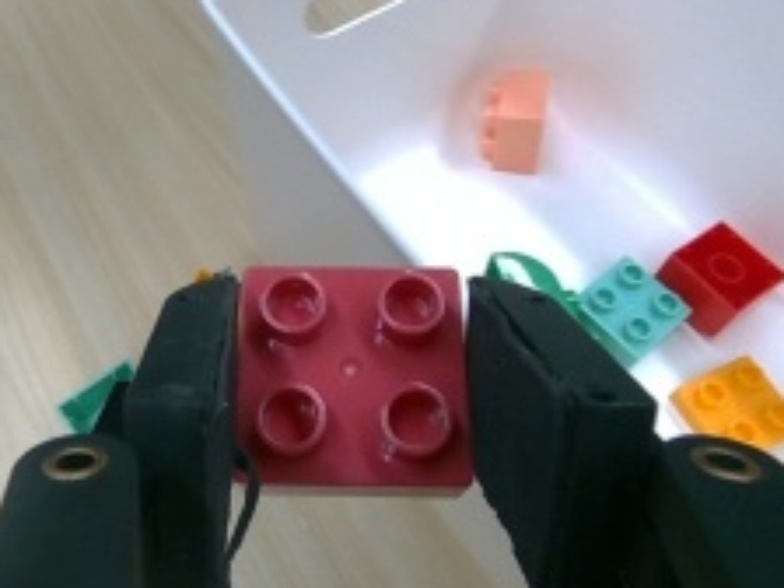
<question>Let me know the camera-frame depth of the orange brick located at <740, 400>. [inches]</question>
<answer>10.7</answer>
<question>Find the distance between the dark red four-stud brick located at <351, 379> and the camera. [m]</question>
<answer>0.098</answer>
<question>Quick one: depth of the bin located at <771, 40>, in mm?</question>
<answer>258</answer>
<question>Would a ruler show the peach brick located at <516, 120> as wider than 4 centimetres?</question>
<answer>nope</answer>
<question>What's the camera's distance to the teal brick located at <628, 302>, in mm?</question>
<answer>283</answer>
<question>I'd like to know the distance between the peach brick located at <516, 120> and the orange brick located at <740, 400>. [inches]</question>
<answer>5.3</answer>
